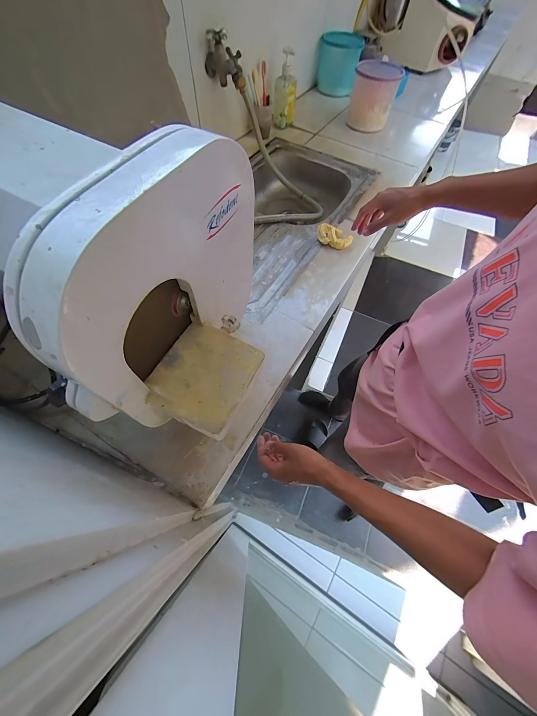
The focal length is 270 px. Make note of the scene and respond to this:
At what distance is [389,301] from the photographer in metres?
1.92

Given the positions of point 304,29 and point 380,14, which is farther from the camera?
point 380,14

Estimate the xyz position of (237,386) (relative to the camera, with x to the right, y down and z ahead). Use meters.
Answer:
(-0.040, 0.037, 0.346)

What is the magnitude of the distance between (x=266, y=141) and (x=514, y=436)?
44.74 inches

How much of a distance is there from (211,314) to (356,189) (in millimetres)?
758

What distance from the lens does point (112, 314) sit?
0.22m

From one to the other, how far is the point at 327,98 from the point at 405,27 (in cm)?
54.7

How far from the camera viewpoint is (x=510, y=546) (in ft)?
0.88

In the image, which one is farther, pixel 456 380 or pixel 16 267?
pixel 456 380

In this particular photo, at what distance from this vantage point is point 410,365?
371 millimetres

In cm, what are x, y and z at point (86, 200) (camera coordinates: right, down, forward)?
(-12.6, -10.9, 18.4)

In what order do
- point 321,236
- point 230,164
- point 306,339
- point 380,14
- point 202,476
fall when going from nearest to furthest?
point 230,164, point 202,476, point 306,339, point 321,236, point 380,14

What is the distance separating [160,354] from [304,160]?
0.95 metres

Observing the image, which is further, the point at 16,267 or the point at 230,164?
the point at 230,164

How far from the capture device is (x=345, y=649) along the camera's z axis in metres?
0.86

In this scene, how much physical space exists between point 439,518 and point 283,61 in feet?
4.29

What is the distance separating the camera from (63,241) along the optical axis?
17.2cm

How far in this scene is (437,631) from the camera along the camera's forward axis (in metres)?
0.90

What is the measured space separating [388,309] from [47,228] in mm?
2029

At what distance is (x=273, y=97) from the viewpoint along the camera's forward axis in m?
0.94

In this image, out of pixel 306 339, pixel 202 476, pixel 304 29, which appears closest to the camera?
pixel 202 476

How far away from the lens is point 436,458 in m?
0.34

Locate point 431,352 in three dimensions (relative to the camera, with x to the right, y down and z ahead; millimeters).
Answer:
(196, -6, 319)
